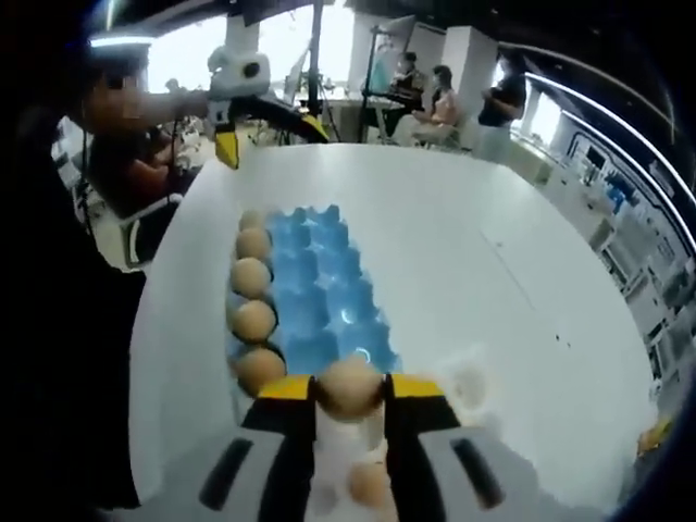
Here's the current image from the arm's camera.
Q: Of the spot at pixel 436,138 and the spot at pixel 435,232, which one is farther from the camera?
A) the spot at pixel 435,232
B) the spot at pixel 436,138
A: B
Q: If you measured straight from the spot at pixel 436,138 to the spot at pixel 252,197 with a ruler, what would you get?
A) 2113 mm
B) 4075 mm
C) 15157 mm
D) 7859 mm
A: A
Q: Measure the spot at pixel 435,232 to the spot at pixel 480,214, straight line.
A) 85 mm
B) 163 mm
C) 44 mm
A: B
Q: Say which is nearer to the lens: the spot at pixel 252,197 or the spot at pixel 502,433.
A) the spot at pixel 252,197
B) the spot at pixel 502,433
A: B
Q: depth of the spot at pixel 236,181
A) 856 mm
B) 417 mm
A: B
